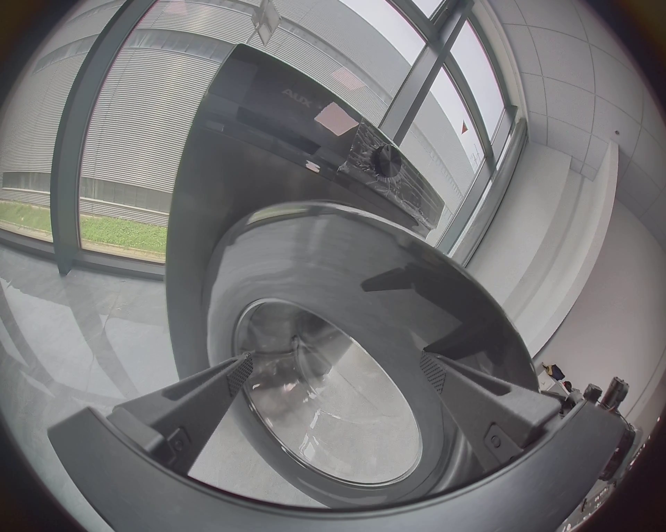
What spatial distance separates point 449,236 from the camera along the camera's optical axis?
71.59 inches

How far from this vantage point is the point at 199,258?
0.232m

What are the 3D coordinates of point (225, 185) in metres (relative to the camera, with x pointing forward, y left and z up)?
(0.199, 0.137, 0.104)

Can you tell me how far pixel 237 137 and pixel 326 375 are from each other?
0.851 m

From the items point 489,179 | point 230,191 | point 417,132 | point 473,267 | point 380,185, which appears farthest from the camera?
point 473,267

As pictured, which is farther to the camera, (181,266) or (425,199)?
(425,199)

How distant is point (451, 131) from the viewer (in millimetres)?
1087

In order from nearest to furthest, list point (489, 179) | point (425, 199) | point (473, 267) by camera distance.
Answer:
point (425, 199)
point (489, 179)
point (473, 267)

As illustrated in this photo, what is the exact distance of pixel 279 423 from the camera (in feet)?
1.549

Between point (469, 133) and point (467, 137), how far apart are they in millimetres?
42

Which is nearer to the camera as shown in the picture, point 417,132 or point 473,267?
point 417,132

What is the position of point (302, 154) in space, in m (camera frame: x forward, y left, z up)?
(0.220, 0.041, 0.152)

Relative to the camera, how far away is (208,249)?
232 millimetres

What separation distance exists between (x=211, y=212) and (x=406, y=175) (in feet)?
1.145

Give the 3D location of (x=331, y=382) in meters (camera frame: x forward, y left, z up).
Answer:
(0.716, 0.002, -0.520)

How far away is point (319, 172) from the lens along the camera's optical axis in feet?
0.811

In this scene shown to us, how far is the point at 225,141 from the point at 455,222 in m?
2.209

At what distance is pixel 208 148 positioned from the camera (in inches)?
6.46

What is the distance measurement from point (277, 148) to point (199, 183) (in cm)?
10.9

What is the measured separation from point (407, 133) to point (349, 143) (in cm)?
96.7

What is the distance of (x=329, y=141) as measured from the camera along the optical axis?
220 millimetres

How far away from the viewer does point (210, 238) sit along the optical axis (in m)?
0.227
